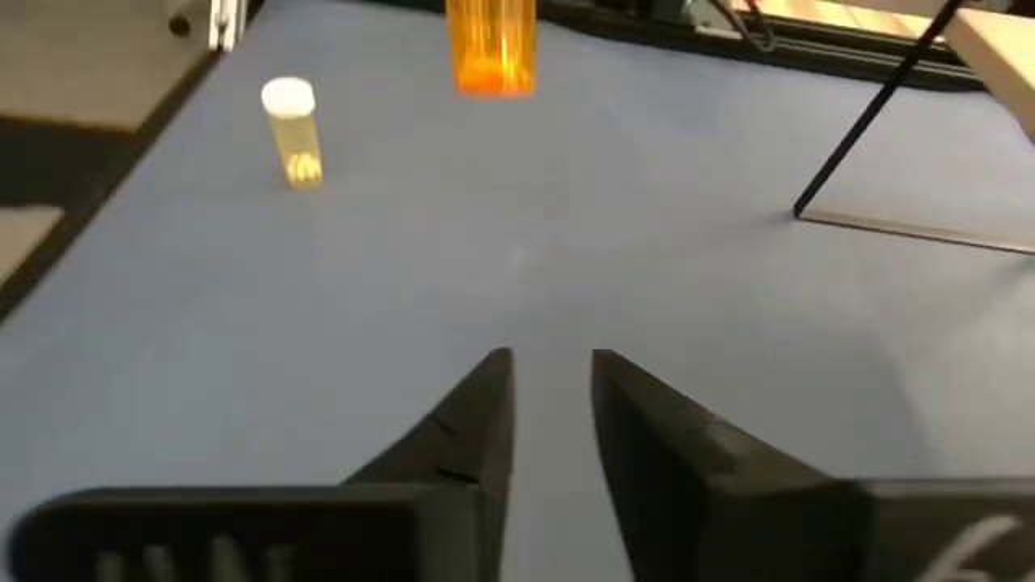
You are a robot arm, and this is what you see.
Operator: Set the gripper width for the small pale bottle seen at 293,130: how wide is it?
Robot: I'd put it at 0.025 metres.
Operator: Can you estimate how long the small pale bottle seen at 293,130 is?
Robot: 0.065 metres or so.
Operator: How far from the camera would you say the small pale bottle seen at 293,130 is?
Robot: I'd say 0.303 metres.
